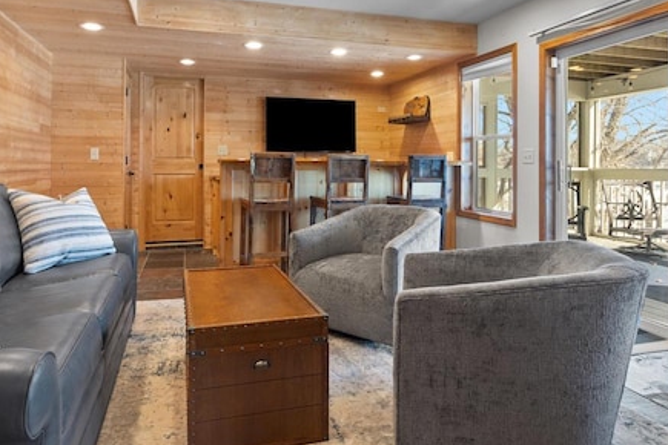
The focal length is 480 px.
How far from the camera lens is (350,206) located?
4418 millimetres

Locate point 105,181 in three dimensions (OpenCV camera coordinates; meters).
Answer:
(-2.28, -0.41, 4.73)

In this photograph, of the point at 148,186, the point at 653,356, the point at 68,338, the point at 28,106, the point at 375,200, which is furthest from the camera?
the point at 148,186

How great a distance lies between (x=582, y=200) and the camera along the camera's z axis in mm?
3821

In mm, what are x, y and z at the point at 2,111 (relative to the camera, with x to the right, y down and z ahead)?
(-2372, -798, 3328)

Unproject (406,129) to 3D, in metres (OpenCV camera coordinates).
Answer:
(0.94, -1.24, 6.34)

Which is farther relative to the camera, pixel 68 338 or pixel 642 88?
pixel 642 88

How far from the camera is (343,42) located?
4.31 metres

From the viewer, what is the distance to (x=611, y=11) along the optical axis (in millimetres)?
3147

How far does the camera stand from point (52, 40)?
4001mm

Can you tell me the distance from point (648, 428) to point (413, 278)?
105cm

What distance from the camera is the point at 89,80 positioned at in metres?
4.62

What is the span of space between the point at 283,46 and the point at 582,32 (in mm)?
2490

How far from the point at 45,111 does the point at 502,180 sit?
4311mm

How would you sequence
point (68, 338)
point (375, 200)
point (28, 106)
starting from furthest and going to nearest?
point (375, 200) > point (28, 106) > point (68, 338)

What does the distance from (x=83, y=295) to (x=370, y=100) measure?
538 centimetres

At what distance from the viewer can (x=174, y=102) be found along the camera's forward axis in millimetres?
6019

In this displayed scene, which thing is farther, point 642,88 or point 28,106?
point 28,106

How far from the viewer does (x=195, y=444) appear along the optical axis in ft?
5.56

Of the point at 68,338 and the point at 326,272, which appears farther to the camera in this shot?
the point at 326,272

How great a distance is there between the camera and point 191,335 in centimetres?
166

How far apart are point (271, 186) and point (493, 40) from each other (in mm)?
2482

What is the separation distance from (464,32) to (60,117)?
399 cm
